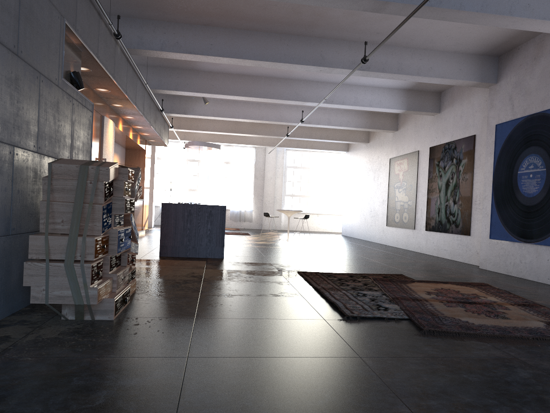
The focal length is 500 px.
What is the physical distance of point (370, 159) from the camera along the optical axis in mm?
17527

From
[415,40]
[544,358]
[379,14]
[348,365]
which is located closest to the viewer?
[348,365]

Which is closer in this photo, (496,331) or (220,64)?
(496,331)

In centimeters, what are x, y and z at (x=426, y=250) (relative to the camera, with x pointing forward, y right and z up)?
(1241, 381, -110)

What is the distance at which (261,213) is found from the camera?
23.0 metres

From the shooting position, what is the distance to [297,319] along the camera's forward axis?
14.1 ft

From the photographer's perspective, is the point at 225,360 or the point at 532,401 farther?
the point at 225,360

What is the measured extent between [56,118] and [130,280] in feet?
5.70

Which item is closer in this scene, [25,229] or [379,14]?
[25,229]

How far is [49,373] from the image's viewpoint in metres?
2.73

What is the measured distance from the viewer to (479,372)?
9.78 ft

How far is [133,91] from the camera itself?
9195 millimetres

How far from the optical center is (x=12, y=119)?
396 cm

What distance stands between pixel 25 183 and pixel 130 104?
531cm

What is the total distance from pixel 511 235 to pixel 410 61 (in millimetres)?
3548

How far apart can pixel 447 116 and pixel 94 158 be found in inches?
309

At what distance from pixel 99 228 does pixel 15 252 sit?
2.34 feet

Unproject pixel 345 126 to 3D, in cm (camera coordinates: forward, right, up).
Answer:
(1478, 209, 236)

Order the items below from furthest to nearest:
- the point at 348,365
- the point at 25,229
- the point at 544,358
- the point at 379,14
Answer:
the point at 379,14 → the point at 25,229 → the point at 544,358 → the point at 348,365

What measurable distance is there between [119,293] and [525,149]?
22.7 feet

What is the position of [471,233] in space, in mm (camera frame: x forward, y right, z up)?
(10238, 4088, -570)

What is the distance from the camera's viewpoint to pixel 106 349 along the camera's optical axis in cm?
319

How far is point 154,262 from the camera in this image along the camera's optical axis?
8018 millimetres
